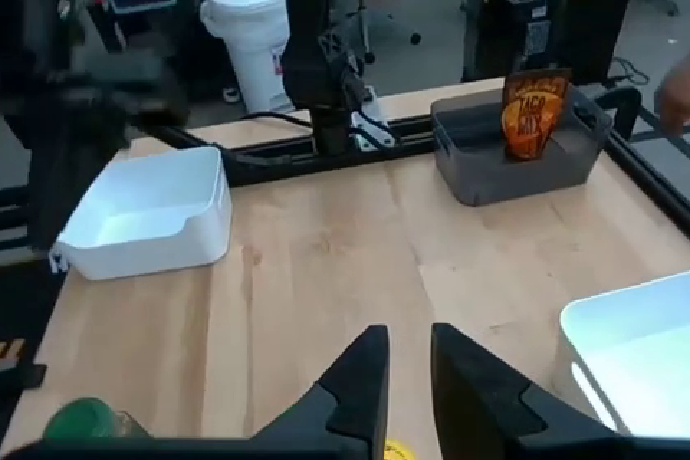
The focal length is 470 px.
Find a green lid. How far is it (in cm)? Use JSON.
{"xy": [84, 419], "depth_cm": 31.4}
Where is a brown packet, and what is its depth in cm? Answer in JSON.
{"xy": [535, 86], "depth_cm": 56.7}
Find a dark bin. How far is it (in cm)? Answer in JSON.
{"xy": [486, 178], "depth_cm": 55.7}
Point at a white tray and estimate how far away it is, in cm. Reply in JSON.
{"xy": [148, 224], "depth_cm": 61.2}
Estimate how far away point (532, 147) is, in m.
0.614
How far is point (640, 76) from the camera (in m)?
2.436
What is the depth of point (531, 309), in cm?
47.0
